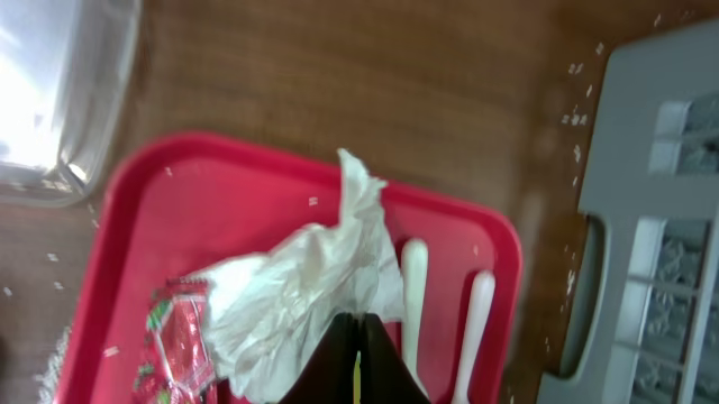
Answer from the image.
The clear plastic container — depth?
205 mm
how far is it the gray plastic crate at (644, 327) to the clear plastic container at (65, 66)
431 mm
